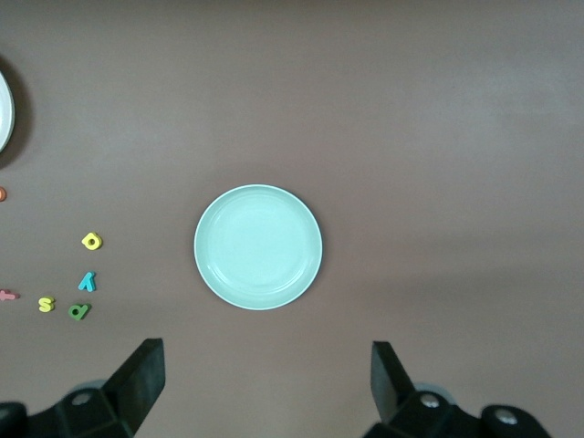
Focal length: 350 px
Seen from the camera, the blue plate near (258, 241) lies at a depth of 0.567 m.
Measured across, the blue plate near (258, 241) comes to 0.198 m.
